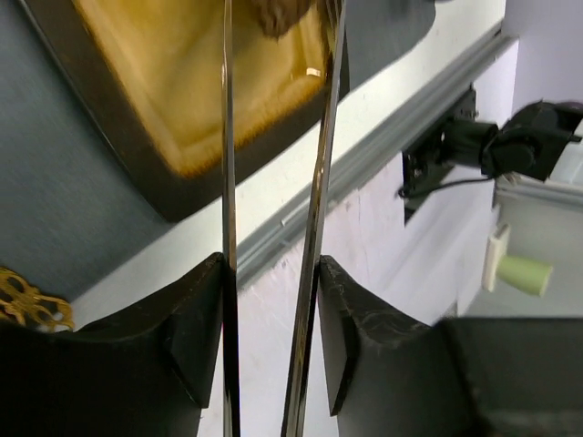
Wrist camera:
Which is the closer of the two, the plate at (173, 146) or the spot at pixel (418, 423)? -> the spot at pixel (418, 423)
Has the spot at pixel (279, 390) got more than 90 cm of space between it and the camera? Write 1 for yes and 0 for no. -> 0
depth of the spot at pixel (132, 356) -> That's 6.2 cm.
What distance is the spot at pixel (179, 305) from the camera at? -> Estimated at 9.1 cm.
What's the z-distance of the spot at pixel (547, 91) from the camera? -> The camera is 64.2 cm from the spot at pixel (547, 91).
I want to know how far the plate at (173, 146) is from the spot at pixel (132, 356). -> They're about 17.4 cm apart.
